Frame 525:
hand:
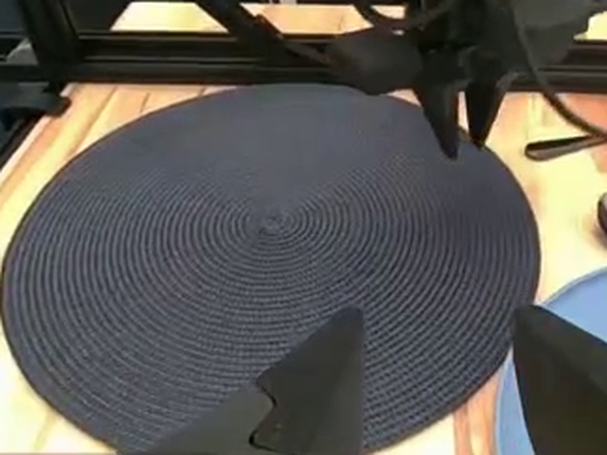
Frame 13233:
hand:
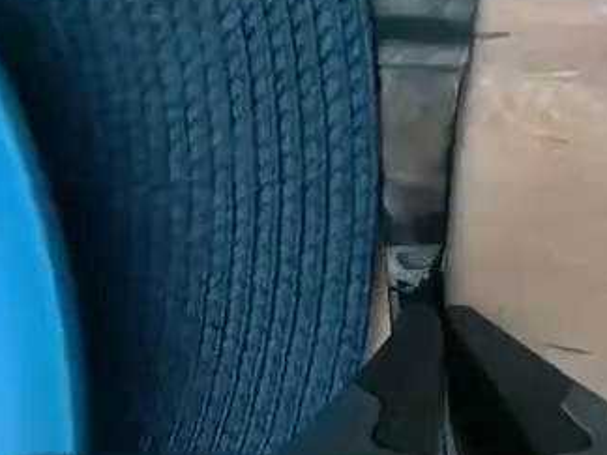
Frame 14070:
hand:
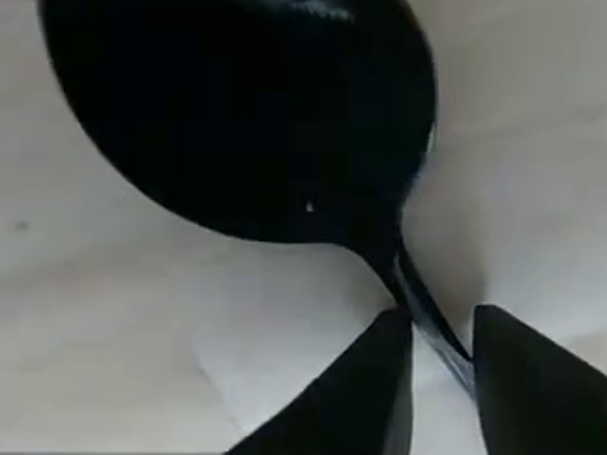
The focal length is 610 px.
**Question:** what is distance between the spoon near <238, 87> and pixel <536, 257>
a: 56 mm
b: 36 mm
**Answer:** a: 56 mm

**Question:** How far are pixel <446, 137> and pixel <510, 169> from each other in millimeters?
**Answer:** 12 mm.

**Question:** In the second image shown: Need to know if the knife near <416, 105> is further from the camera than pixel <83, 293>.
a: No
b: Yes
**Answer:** a: No

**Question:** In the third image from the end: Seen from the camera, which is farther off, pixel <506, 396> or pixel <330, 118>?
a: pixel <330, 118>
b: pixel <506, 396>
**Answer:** a: pixel <330, 118>

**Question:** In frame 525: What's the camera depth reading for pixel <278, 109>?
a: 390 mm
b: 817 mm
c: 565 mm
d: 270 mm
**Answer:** c: 565 mm

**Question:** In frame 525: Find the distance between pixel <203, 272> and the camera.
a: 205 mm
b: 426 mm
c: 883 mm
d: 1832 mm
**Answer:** b: 426 mm

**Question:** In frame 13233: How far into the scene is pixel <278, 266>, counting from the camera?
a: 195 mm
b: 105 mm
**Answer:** b: 105 mm

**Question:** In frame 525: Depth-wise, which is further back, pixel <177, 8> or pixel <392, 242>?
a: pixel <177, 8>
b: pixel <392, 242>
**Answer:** a: pixel <177, 8>

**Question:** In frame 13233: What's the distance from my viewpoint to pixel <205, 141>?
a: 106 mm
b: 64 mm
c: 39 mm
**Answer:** a: 106 mm

